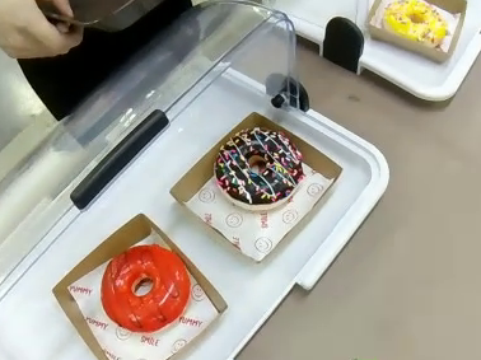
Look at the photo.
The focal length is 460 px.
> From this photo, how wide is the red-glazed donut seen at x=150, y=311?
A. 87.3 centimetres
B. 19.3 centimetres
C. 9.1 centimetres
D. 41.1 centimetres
C
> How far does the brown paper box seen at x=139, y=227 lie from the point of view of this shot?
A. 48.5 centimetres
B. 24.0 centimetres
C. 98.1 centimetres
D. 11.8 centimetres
A
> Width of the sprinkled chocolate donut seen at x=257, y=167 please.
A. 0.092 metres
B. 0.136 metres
A
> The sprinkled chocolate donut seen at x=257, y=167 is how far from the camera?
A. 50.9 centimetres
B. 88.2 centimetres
A
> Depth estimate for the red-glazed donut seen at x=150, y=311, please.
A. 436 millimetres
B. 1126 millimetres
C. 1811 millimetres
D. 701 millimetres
A
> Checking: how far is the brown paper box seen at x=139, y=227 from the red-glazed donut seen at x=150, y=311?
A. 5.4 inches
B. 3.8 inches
B
